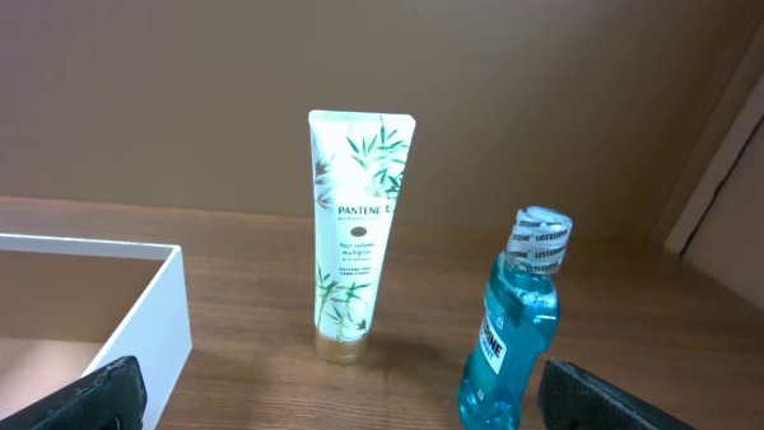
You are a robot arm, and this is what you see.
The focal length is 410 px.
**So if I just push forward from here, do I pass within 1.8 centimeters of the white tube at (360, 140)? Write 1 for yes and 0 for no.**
1

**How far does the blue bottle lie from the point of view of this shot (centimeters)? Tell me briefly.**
The blue bottle is at a depth of 24.6 centimeters.

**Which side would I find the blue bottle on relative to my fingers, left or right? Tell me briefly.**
The blue bottle is positioned to the gripper's right.

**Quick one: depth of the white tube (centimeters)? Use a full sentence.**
As far as I can tell, the white tube is 29.5 centimeters from the camera.

